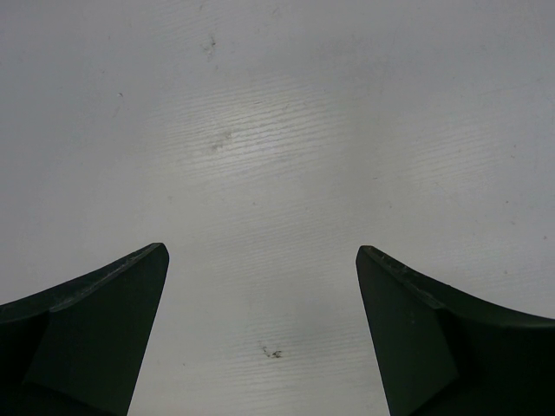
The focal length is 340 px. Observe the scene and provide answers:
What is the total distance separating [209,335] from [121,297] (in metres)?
0.208

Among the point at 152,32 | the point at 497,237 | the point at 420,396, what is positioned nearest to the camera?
the point at 420,396

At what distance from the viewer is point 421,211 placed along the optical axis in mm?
272

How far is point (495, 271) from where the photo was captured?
26.5 cm

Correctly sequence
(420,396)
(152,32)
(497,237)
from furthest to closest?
(152,32)
(497,237)
(420,396)

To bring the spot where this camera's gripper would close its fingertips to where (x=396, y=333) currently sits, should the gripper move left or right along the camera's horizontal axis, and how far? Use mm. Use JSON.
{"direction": "right", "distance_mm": 43}

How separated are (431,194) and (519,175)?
6.8cm

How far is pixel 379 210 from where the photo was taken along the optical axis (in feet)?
0.909

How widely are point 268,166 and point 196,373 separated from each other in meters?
0.194

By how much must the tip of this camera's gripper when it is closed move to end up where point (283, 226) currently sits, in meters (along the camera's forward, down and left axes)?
(0.139, -0.006, -0.013)

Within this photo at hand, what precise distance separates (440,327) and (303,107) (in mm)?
238

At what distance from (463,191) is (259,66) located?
0.647 ft

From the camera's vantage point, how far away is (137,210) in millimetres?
306

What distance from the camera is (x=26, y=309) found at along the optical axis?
2.99 inches

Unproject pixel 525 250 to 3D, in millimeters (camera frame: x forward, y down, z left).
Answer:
(262, 29, -197)

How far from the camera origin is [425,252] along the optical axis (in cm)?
27.2

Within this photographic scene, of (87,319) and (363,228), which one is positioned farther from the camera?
(363,228)

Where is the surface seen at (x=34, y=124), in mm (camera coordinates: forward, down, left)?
(319, -85, 229)

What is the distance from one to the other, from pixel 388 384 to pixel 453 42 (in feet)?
0.887

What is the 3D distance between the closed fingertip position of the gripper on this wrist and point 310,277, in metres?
0.146

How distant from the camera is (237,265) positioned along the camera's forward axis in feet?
0.964

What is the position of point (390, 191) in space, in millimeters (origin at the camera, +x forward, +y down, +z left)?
(276, -17, -95)

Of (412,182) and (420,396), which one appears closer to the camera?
(420,396)

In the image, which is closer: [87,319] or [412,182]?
[87,319]

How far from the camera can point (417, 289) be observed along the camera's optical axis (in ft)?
0.304

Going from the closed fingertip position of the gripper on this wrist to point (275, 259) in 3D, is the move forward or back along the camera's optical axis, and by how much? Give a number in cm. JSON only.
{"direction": "forward", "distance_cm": 14.0}

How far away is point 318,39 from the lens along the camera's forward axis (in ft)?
0.925
